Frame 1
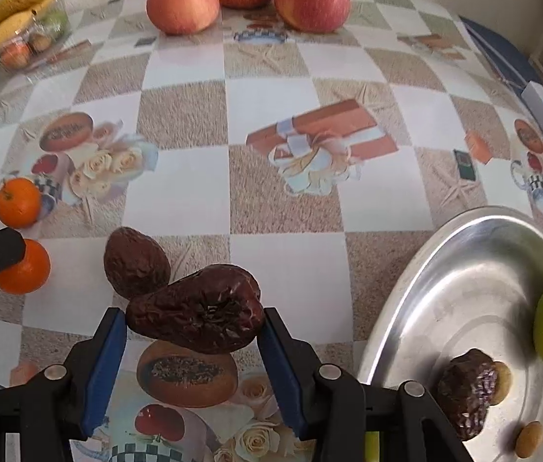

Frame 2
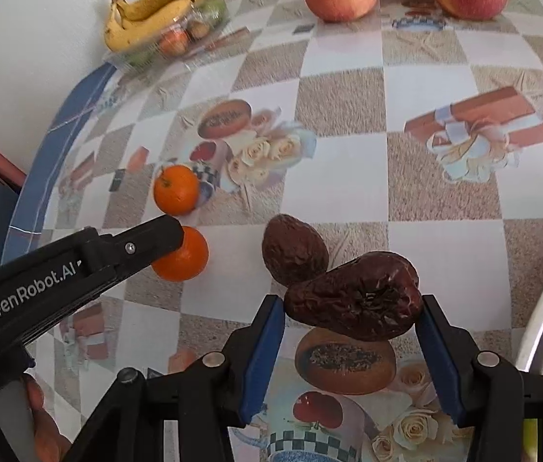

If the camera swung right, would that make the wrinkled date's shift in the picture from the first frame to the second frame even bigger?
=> No.
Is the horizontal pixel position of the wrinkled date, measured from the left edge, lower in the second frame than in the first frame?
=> No.
